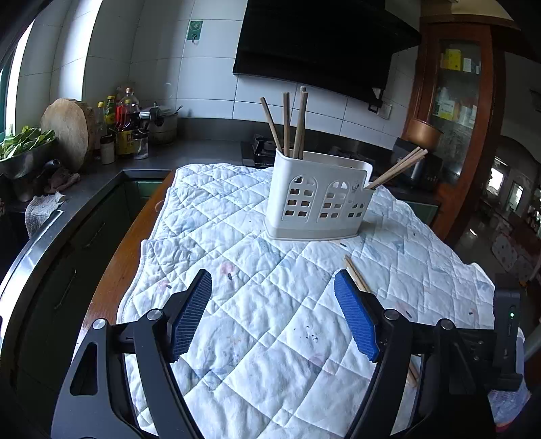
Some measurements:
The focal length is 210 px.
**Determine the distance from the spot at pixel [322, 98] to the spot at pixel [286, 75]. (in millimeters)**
Around 269 millimeters

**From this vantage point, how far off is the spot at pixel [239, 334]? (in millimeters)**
Around 200 millimeters

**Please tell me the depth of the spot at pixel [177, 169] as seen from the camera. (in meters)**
Around 0.561 meters

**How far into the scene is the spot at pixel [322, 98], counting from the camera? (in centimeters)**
Around 104.0 centimeters

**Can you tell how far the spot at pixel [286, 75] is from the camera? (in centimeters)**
Around 89.1 centimeters

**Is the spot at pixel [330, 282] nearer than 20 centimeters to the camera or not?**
No

